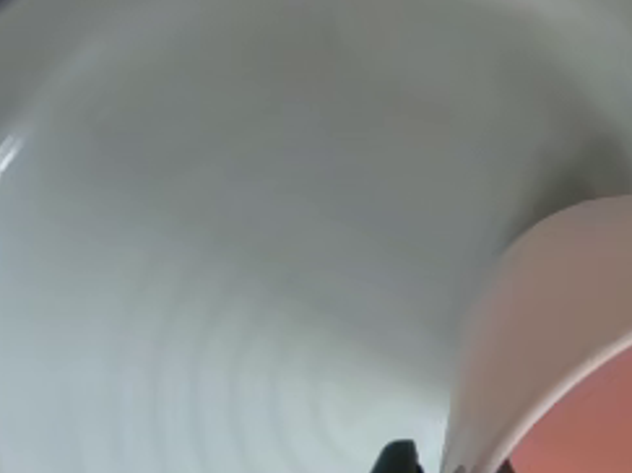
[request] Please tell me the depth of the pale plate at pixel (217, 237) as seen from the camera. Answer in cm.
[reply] 16.2 cm
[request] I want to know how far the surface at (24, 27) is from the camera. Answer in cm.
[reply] 14.5 cm
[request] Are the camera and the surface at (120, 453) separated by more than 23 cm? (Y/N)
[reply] N
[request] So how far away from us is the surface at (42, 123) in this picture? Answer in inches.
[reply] 6.1 in
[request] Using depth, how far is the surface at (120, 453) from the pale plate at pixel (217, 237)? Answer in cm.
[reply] 4.4 cm
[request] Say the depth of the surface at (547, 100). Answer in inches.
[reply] 6.3 in
